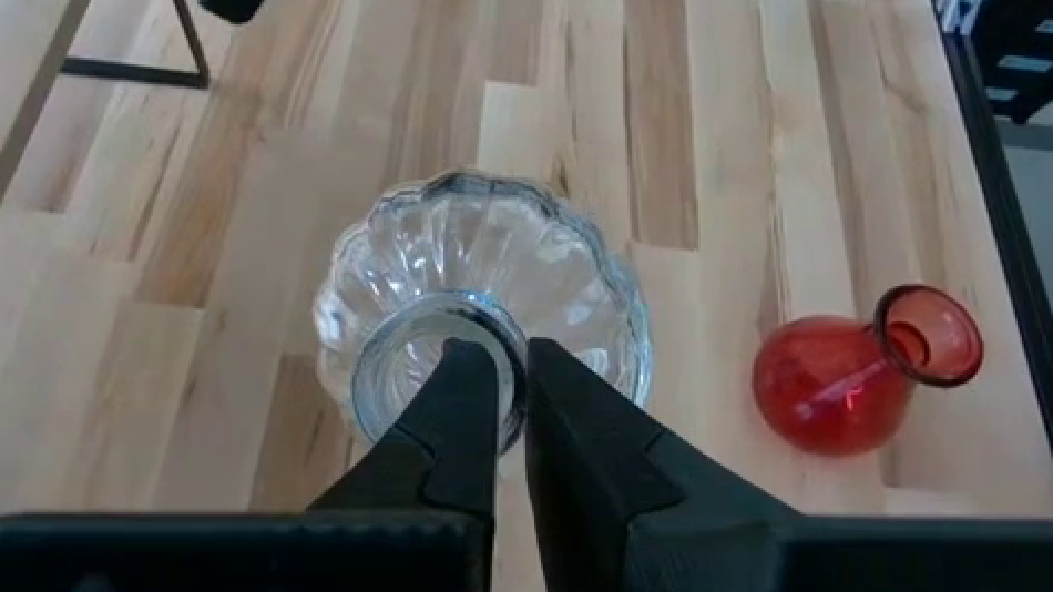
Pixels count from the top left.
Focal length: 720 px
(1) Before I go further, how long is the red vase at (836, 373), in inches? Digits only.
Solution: 4.0
